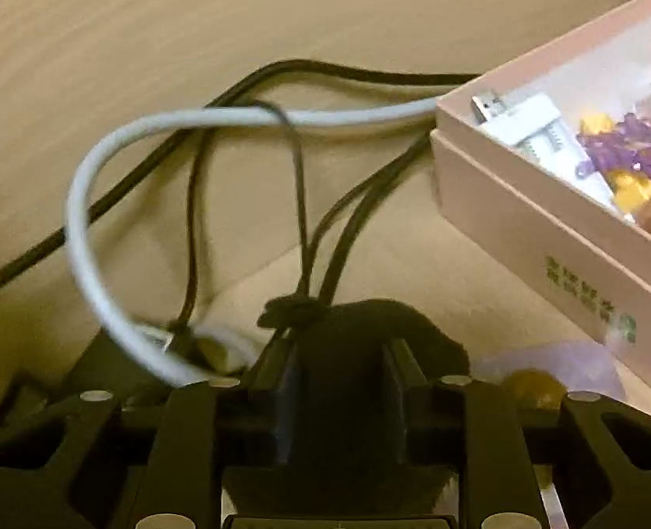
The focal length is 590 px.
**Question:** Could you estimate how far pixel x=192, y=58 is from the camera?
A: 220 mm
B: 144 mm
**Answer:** A

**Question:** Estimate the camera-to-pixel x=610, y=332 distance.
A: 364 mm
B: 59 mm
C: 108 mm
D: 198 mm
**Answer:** D

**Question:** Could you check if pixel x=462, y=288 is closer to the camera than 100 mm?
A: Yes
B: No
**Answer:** B

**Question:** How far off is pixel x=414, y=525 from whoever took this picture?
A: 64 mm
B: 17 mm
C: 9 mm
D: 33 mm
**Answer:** A

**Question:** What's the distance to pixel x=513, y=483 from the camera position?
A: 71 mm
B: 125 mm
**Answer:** A

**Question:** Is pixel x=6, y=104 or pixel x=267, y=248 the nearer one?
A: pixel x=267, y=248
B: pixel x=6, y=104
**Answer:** B

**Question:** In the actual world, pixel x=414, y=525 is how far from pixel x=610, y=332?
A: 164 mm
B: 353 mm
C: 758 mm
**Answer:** A

